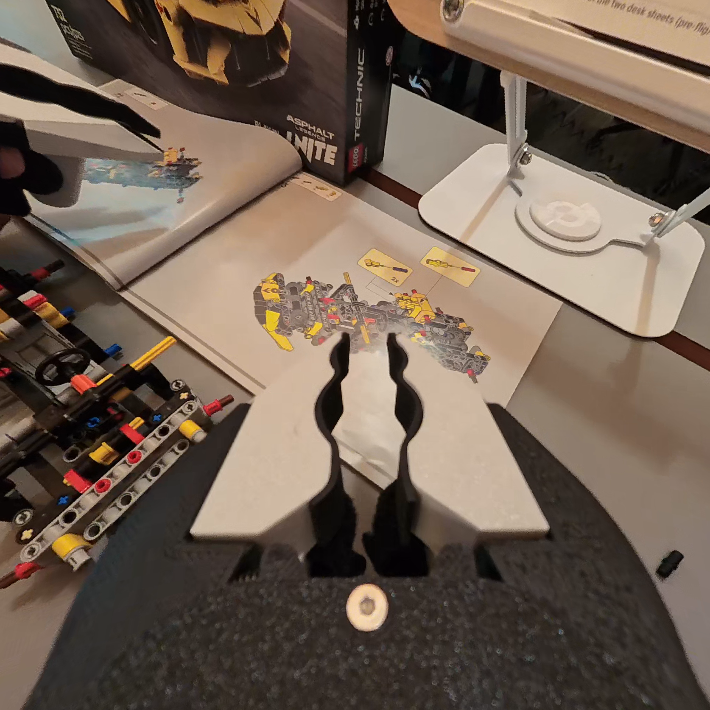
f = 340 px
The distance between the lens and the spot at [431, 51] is 164.3 centimetres.
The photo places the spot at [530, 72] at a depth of 18.5 centimetres.
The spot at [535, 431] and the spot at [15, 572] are 26.3 centimetres apart.
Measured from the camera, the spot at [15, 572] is 14.8 centimetres away.
